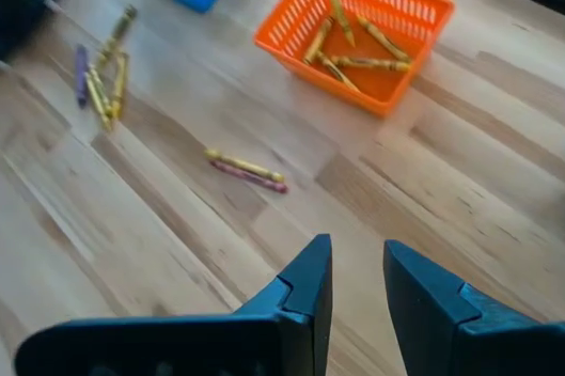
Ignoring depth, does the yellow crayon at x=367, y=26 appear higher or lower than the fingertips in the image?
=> Higher
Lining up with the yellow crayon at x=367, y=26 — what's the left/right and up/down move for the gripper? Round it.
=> Right: 3 centimeters, then up: 9 centimeters
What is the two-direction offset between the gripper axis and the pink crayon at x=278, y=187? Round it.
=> Left: 6 centimeters, then down: 6 centimeters
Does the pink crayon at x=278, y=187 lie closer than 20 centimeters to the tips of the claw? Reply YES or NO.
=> NO
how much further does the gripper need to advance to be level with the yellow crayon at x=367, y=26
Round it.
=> 30 centimeters
